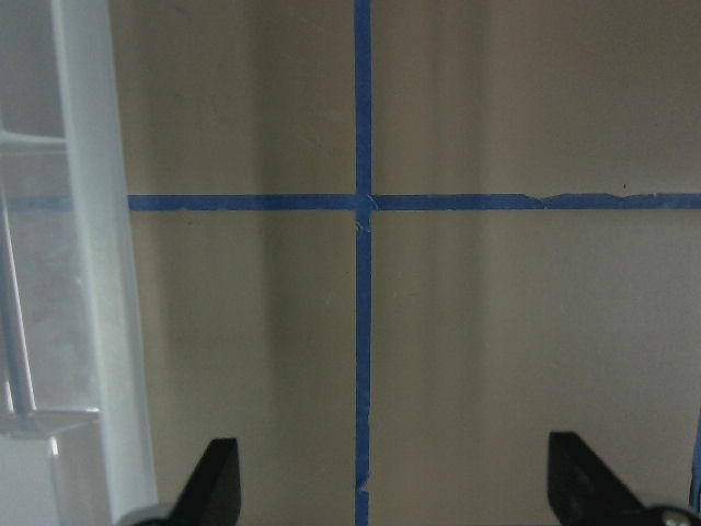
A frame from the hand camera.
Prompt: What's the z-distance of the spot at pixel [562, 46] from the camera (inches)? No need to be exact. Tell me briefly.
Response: That's 12 inches.

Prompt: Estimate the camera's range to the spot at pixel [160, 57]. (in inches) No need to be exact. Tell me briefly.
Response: 12 inches, roughly.

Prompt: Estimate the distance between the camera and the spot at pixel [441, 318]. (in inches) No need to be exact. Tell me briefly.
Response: Looks like 13 inches.

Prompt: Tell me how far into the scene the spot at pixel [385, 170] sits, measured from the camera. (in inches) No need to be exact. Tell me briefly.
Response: It's roughly 13 inches from the lens.

